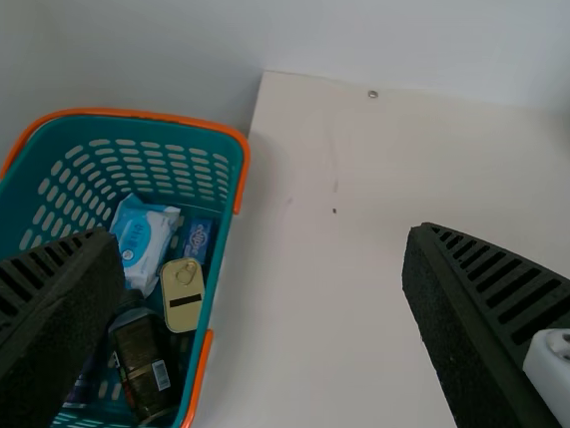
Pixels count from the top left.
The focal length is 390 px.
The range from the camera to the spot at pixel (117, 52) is 599mm.
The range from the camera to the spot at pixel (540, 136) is 557mm.
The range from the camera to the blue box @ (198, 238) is 595mm.
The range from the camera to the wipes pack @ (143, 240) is 569mm.
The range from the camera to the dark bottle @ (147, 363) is 474mm.
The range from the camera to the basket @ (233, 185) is 434mm.
